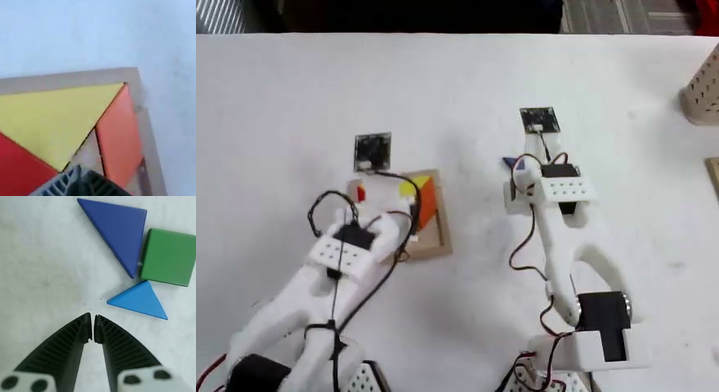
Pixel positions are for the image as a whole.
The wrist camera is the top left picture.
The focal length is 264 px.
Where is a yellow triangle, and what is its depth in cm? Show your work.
Pixel: (41, 118)
Edge pixels: (39, 91), (47, 163)
Apparent size = √((47 − 39)² + (163 − 91)²) = 72 px
Real size ≈ 4.0 cm
Distance = focal length × real size ÷ apparent size = 264 × 4.0 ÷ 72 = 14.7 cm
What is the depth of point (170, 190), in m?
0.166
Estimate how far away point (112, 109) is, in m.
0.154
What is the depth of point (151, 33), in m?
0.182
